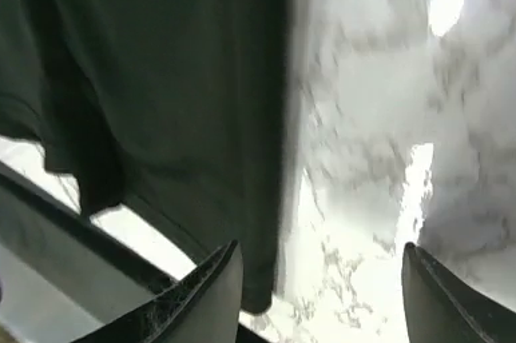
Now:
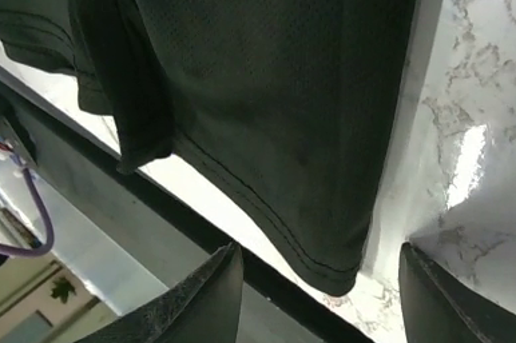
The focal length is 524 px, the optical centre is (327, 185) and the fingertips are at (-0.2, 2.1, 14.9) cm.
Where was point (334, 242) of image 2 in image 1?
[251, 269]
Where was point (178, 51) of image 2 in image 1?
[128, 128]
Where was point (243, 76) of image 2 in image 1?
[178, 147]
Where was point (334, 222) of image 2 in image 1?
[249, 252]
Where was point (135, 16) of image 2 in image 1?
[96, 103]
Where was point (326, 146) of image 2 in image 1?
[238, 197]
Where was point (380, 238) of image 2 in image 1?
[285, 264]
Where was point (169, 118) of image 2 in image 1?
[121, 178]
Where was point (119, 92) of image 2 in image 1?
[81, 157]
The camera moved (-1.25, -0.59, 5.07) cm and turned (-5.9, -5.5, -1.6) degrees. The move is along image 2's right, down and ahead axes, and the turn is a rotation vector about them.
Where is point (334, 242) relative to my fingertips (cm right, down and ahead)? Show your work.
Match in image 1: (251, 269)
Lens distortion: small
Without the rotation = (251, 269) rotated by (5.9, 5.5, 1.6) degrees = (301, 212)
Shift in x = 301 - 334 = -33 px
Pixels from centre = 301 - 327 = -26 px
Depth = (focal length * move right - pixels from centre * move ahead) / shift = (524 * (-1.25) - (-26) * 5.07) / (-33) = (-655 - (-131.82)) / (-33) = -523.18 / (-33) = 15.9 cm
Right of the camera = (x - centre x) * depth / focal length = (334 - 327) * 15.9 / 524 = 0.2 cm
Down from the camera = (y - centre y) * depth / focal length = (242 - 185) * 15.9 / 524 = 1.7 cm
From the fingertips = (right, down, depth) - fingertips = (0.2, 1.7, 15.9) - (-0.2, 2.1, 14.9) = (0.4, -0.4, 1.0) cm
If I closed now, would that point be between the fingertips? maybe
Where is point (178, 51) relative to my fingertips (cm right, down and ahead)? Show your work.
Match in image 1: (128, 128)
Lens distortion: small
Without the rotation = (128, 128) rotated by (5.9, 5.5, 1.6) degrees = (183, 70)
Shift in y = 70 - 51 = 19 px
Pixels from centre = 70 - 185 = -115 px
Depth = (focal length * move down - pixels from centre * move ahead) / shift = (524 * (-0.59) - (-115) * 5.07) / 19 = (-309.16 - (-583.05)) / 19 = 273.89 / 19 = 14.4 cm
Right of the camera = (x - centre x) * depth / focal length = (178 - 327) * 14.4 / 524 = -4.1 cm
Down from the camera = (y - centre y) * depth / focal length = (51 - 185) * 14.4 / 524 = -3.7 cm
From the fingertips = (right, down, depth) - fingertips = (-4.1, -3.7, 14.4) - (-0.2, 2.1, 14.9) = (-3.9, -5.8, -0.5) cm
If I closed now, would that point be between the fingertips? no
